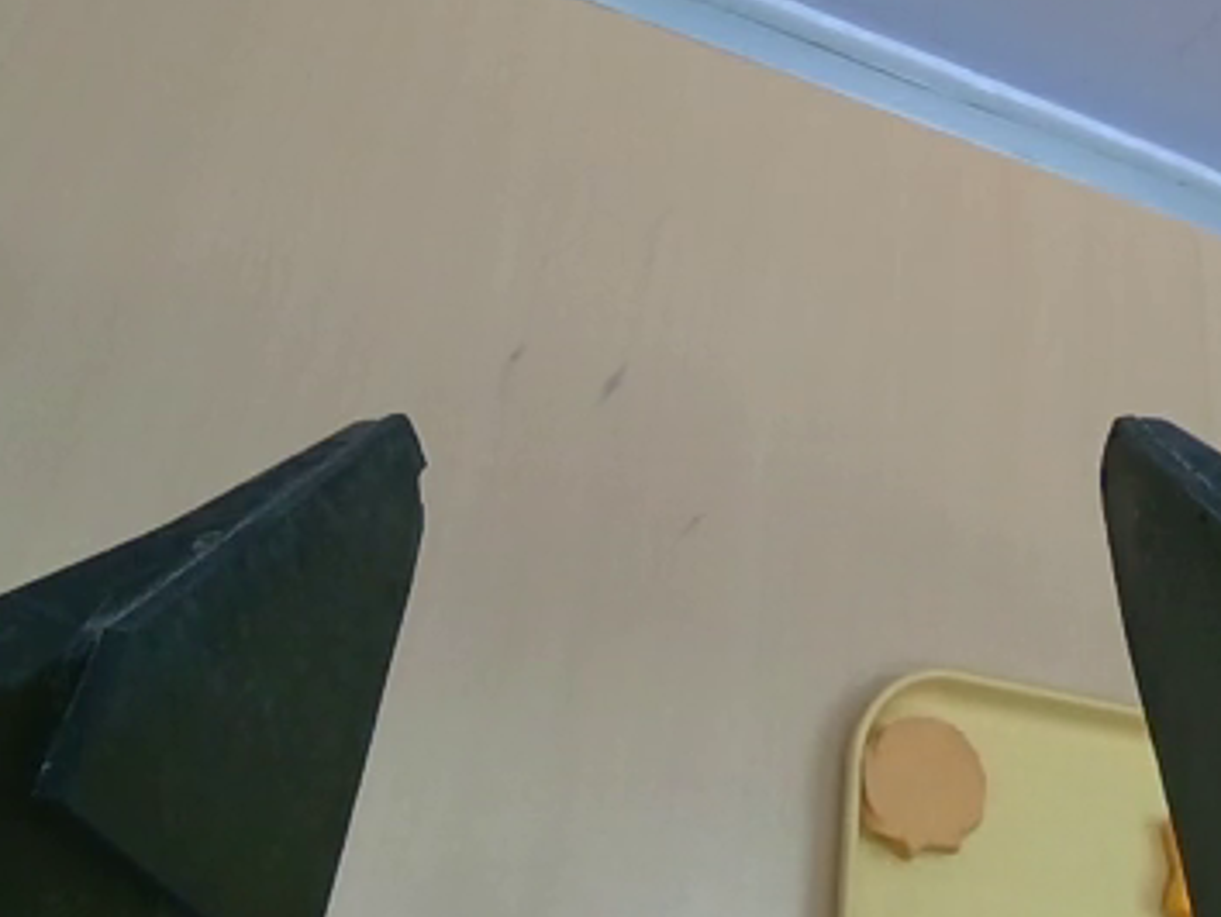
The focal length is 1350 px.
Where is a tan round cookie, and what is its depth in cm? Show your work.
Location: (922, 767)
Endpoints: (924, 718), (924, 849)
Apparent size = 849 - 718 = 131 px
Actual size ≈ 3.9 cm
Depth = focal length · actual size / apparent size = 1350 · 3.9 / 131 = 40.2 cm
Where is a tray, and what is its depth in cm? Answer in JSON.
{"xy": [1060, 877], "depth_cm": 43.6}
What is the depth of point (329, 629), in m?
0.12
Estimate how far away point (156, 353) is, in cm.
39.5
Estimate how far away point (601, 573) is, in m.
0.42
